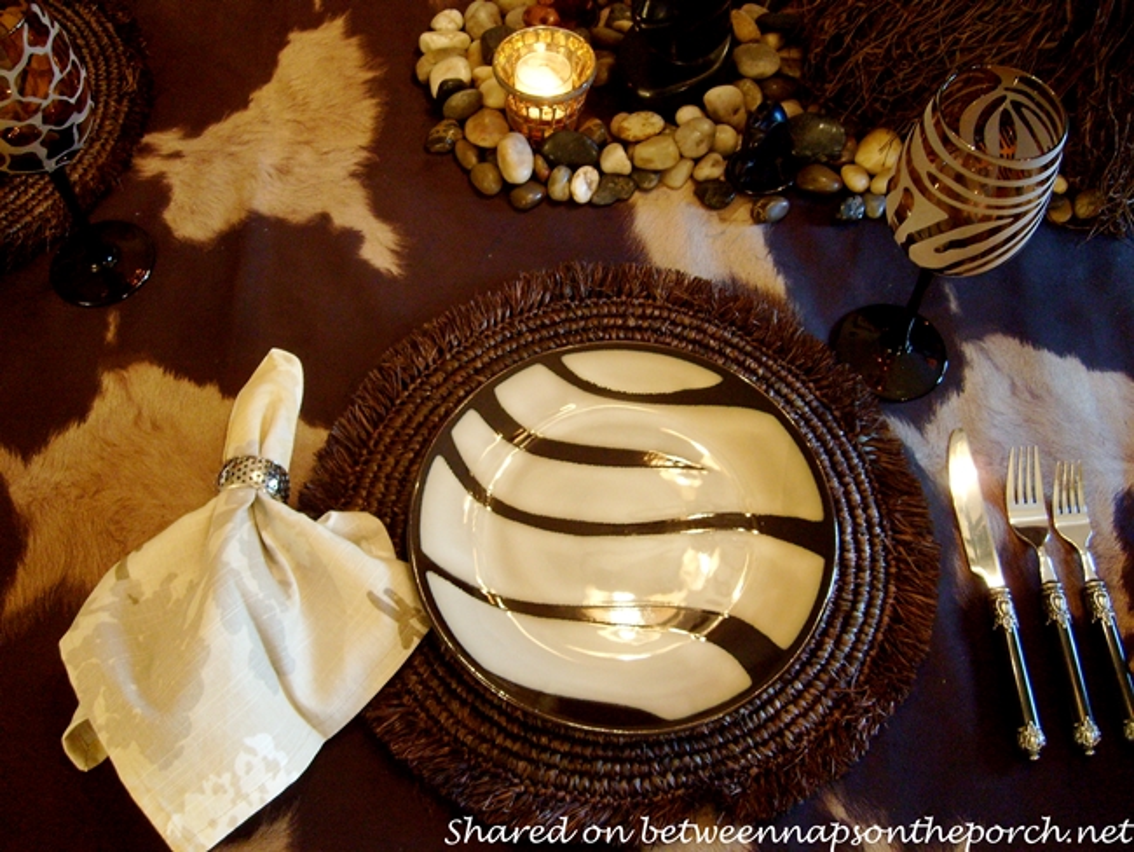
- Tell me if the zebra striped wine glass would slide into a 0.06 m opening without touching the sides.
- no
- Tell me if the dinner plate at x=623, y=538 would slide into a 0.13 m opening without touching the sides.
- no
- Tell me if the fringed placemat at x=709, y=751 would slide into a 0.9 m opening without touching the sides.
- yes
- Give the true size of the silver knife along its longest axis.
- approximately 0.211 m
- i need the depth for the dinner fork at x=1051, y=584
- approximately 0.729 m
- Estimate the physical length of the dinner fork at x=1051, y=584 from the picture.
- approximately 0.199 m
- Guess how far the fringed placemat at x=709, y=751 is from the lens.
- approximately 0.684 m
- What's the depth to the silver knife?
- approximately 0.740 m
